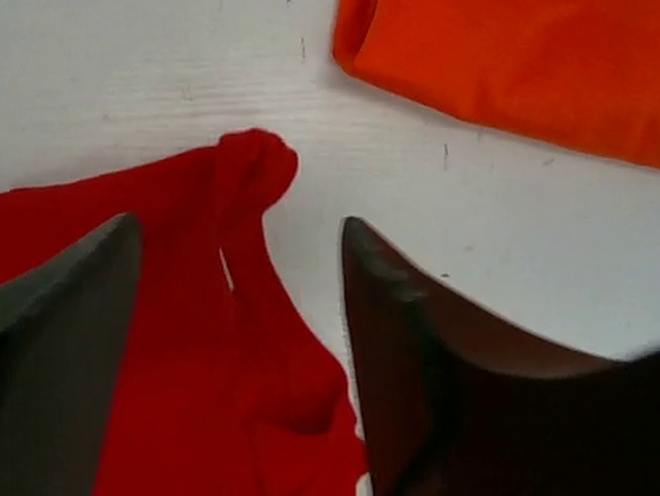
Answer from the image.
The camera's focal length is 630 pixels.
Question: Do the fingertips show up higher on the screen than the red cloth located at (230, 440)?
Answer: yes

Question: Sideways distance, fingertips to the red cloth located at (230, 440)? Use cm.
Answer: 1.3 left

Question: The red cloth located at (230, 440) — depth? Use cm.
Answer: 34.2

